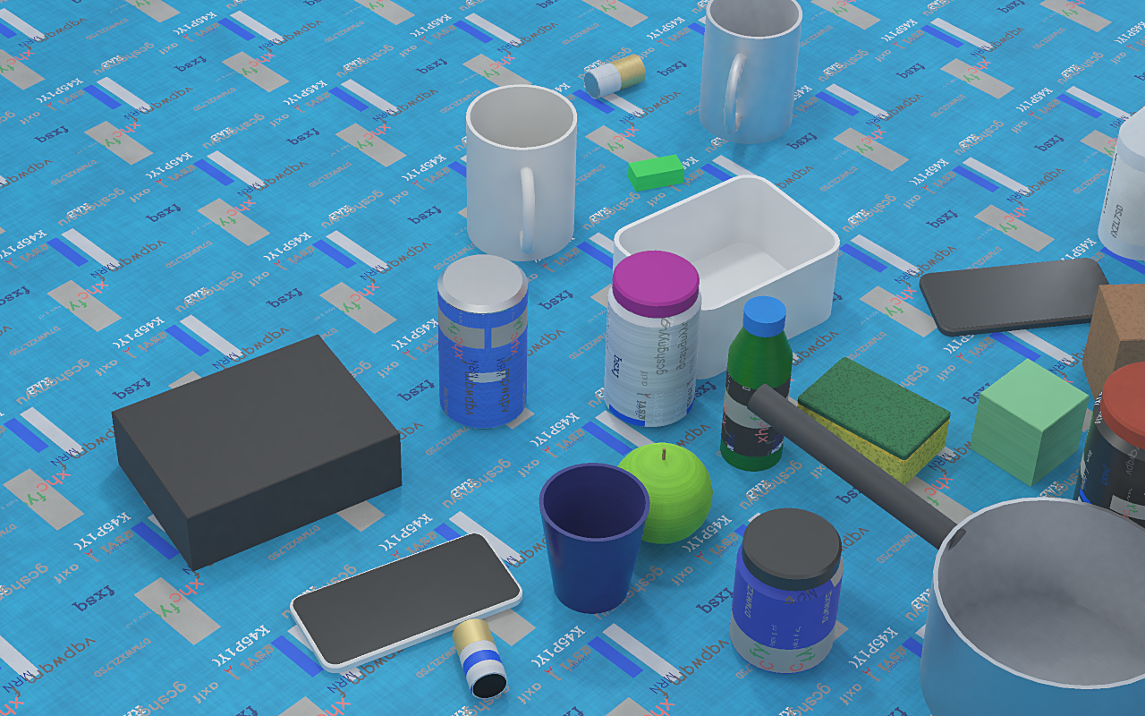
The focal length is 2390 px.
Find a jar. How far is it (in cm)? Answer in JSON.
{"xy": [652, 338], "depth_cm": 173.5}
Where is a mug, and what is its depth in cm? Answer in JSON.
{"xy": [521, 181], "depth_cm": 189.2}
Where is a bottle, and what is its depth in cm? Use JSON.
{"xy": [748, 373], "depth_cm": 170.6}
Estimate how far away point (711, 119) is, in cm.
207.5
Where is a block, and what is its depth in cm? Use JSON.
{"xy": [656, 173], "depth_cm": 201.3}
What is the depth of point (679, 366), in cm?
176.0
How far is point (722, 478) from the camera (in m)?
1.762
